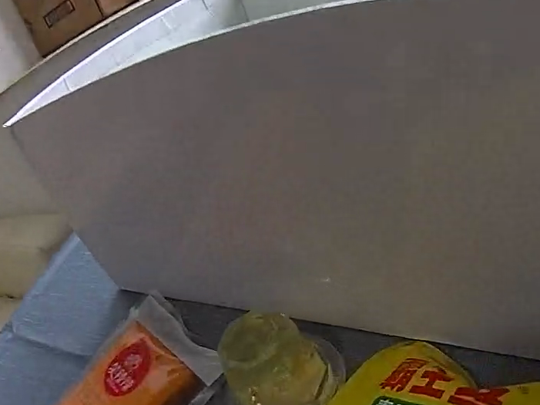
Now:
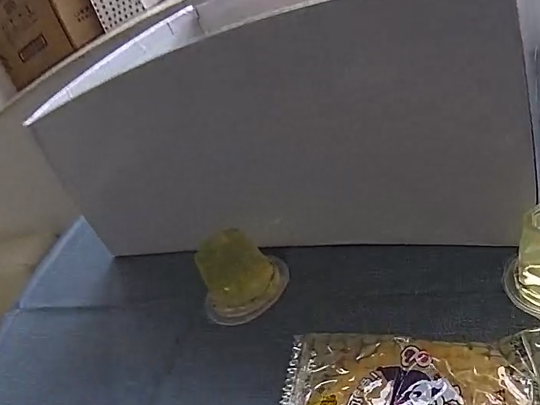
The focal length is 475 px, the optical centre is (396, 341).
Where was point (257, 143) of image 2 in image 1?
[311, 197]
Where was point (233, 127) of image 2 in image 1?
[275, 170]
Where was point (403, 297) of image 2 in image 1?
out of view
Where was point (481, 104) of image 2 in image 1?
out of view
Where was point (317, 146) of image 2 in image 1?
[405, 219]
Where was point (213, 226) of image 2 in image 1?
[241, 285]
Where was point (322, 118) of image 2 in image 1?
[420, 180]
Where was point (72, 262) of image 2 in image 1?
[71, 282]
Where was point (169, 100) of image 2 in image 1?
[180, 118]
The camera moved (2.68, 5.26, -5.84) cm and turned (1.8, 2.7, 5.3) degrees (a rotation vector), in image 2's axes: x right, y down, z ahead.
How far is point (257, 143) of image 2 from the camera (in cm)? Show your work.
Match in image 1: (311, 197)
Lens distortion: too large to triangulate
Depth by eye: about 19.1 cm
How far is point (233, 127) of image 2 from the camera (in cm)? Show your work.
Match in image 1: (275, 170)
Lens distortion: too large to triangulate
Depth by eye: about 18.6 cm
